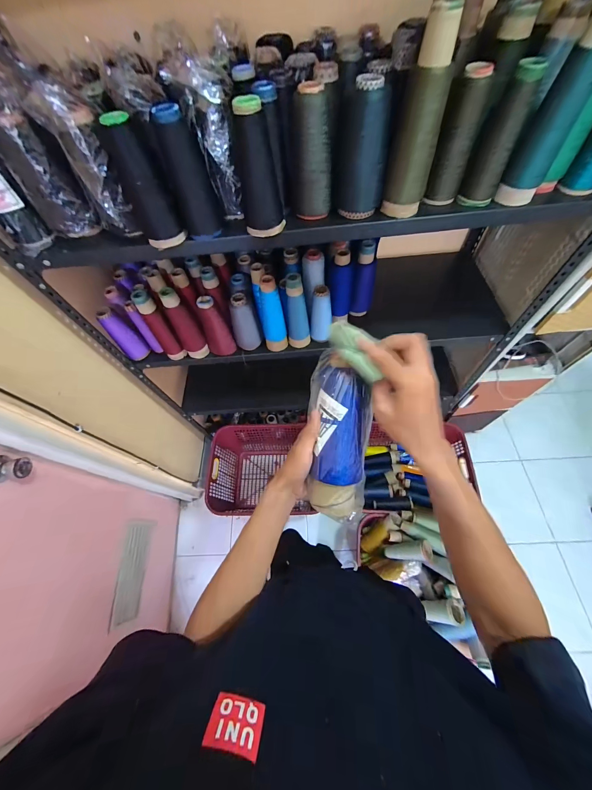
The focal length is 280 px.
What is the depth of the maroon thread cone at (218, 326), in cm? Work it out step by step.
Endpoints: (201, 295), (227, 356)
Real size ≈ 18.7 cm
Apparent size = √((227 - 201)² + (356 - 295)²) = 66 px
Distance from the camera = focal length · real size / apparent size = 280 · 18.7 / 66 = 79.3 cm
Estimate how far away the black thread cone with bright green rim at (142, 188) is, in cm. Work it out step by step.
Endpoints: (107, 112), (170, 248)
Real size ≈ 24.6 cm
Apparent size = √((170 - 107)² + (248 - 112)²) = 150 px
Distance from the camera = focal length · real size / apparent size = 280 · 24.6 / 150 = 45.9 cm
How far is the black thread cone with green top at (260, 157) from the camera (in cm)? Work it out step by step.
Endpoints: (244, 95), (267, 237)
Real size ≈ 23.5 cm
Apparent size = √((267 - 244)² + (237 - 95)²) = 144 px
Distance from the camera = focal length · real size / apparent size = 280 · 23.5 / 144 = 45.7 cm
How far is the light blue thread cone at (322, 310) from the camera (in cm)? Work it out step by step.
Endpoints: (321, 285), (321, 343)
Real size ≈ 16.2 cm
Apparent size = 343 - 285 = 58 px
Distance from the camera = focal length · real size / apparent size = 280 · 16.2 / 58 = 78.2 cm
